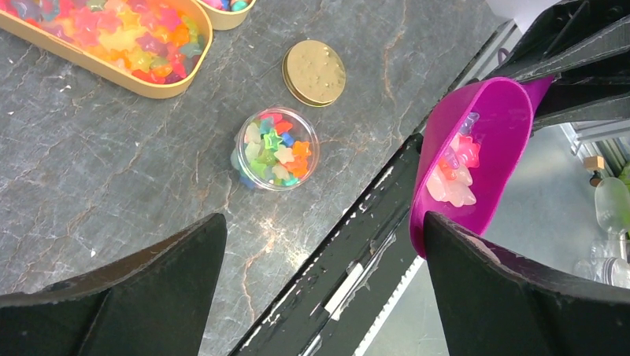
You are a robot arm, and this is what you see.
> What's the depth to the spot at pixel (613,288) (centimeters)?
It's about 6.5 cm away.
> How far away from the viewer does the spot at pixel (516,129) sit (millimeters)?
Maybe 195 mm.
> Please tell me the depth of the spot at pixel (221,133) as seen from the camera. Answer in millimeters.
About 369 mm from the camera.
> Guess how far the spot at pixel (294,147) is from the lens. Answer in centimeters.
Roughly 35.2 cm from the viewpoint.
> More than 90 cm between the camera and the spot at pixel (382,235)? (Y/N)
N
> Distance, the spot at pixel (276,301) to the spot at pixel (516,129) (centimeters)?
Somewhere around 29.2 cm.
